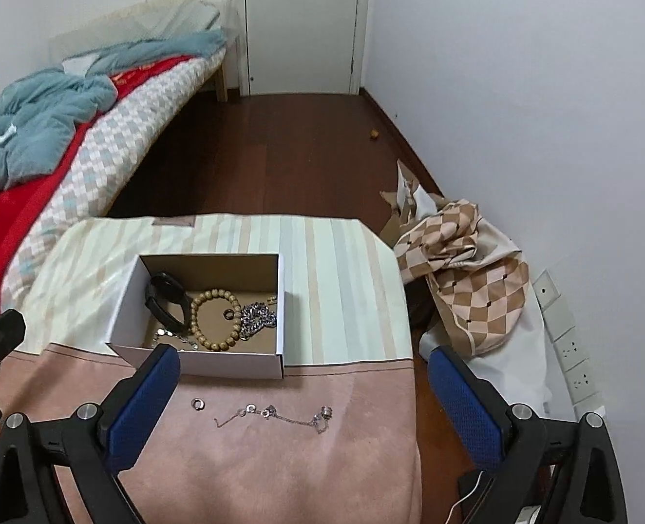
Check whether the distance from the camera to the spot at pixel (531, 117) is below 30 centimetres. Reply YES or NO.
NO.

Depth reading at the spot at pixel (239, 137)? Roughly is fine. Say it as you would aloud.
One hundred fifty-three centimetres.

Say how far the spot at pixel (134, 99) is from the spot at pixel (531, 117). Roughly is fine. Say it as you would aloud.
One hundred twenty-three centimetres.

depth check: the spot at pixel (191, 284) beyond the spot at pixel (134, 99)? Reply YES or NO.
NO.

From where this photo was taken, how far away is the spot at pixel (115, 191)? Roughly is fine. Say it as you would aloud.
Fifty-seven centimetres.

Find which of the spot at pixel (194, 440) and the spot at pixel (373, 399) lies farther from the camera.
The spot at pixel (373, 399).

